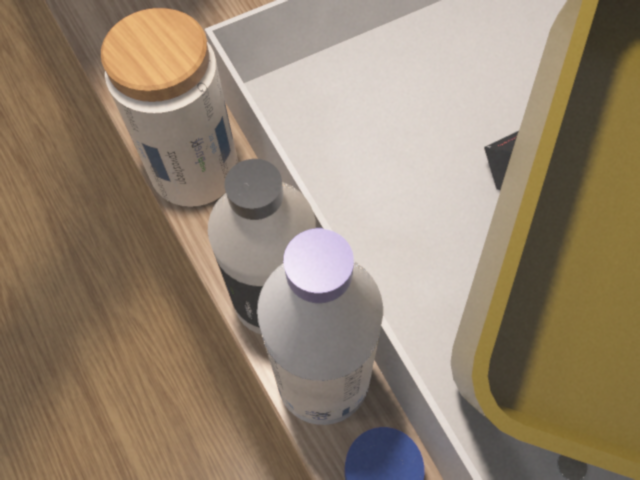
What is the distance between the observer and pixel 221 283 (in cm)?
50.1

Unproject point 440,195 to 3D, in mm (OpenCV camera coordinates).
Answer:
(94, -35, 528)

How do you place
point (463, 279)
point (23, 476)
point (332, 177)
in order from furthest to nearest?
point (23, 476) > point (332, 177) > point (463, 279)

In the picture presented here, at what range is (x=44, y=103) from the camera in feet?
4.486

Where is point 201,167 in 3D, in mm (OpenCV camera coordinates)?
(-84, -51, 480)

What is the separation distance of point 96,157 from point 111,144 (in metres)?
0.039

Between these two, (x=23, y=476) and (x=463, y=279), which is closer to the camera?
(x=463, y=279)

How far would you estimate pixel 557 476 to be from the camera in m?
0.436

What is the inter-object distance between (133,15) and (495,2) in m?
0.344

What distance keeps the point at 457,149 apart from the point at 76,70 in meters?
1.091

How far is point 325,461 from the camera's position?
1.460ft

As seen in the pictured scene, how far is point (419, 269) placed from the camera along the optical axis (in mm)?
501

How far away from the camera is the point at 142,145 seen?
1.502 ft

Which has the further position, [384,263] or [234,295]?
[384,263]

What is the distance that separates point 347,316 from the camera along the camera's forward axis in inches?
12.34

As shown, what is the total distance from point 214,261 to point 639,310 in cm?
29.3

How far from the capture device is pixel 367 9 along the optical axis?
57.7cm
